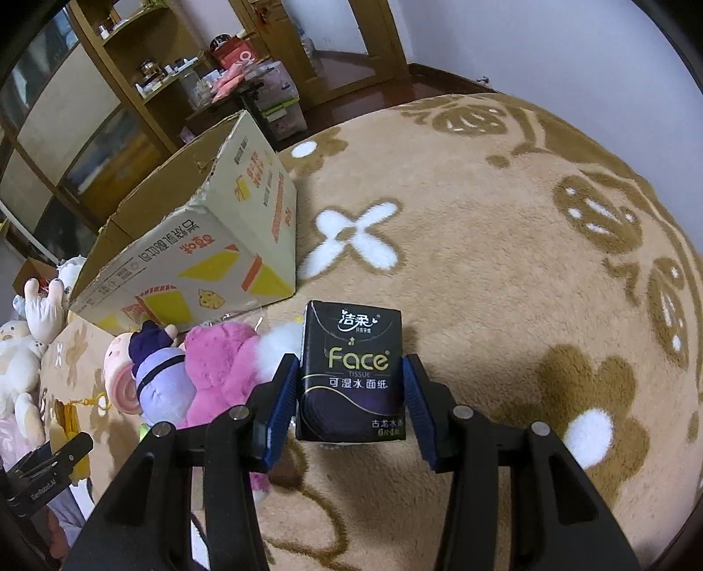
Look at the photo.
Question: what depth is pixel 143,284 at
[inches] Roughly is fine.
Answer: ~6 in

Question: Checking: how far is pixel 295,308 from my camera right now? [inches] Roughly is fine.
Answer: ~8 in

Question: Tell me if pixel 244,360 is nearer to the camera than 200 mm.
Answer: Yes

